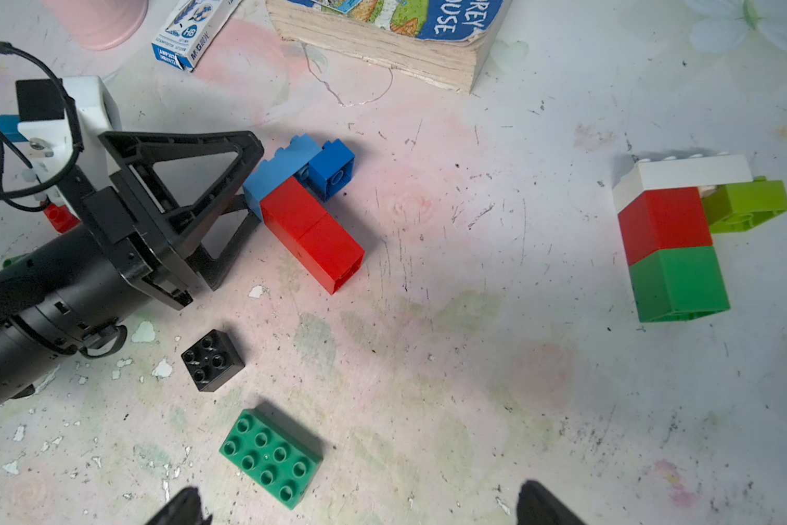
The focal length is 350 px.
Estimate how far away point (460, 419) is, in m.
0.246
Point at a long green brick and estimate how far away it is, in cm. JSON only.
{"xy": [261, 448], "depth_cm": 24.2}
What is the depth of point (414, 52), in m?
0.298
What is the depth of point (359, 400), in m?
0.259
